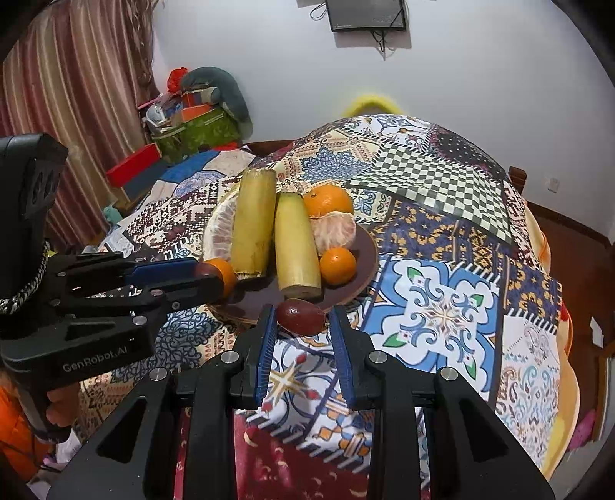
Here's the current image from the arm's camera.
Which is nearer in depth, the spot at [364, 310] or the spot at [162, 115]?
The spot at [364, 310].

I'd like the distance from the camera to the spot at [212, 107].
Approx. 1.32 m.

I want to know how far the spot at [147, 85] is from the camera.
Approx. 1.28 m.

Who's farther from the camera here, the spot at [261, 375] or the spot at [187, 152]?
The spot at [187, 152].

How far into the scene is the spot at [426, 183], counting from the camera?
Approx. 0.35 m.

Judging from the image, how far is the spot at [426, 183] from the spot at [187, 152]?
Approx. 1.51 m.

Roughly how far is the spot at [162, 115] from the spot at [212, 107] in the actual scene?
Approx. 0.45 m.

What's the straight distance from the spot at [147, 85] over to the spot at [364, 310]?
Approx. 2.24 m.

